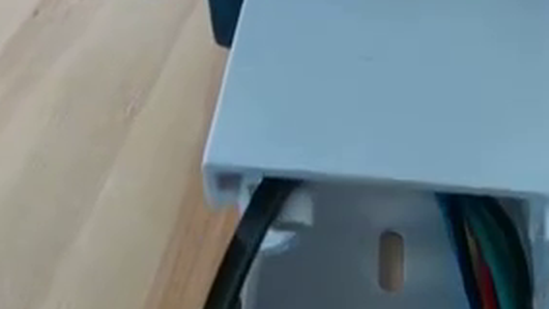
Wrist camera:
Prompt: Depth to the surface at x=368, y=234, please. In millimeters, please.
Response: around 111 millimeters

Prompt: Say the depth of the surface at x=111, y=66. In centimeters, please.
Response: around 15.8 centimeters

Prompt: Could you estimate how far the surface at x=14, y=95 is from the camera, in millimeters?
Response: around 157 millimeters

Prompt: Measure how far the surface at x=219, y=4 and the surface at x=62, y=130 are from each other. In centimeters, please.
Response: around 6.1 centimeters

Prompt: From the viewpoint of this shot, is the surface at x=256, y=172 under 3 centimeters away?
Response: no

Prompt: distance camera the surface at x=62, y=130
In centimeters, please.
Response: around 14.7 centimeters

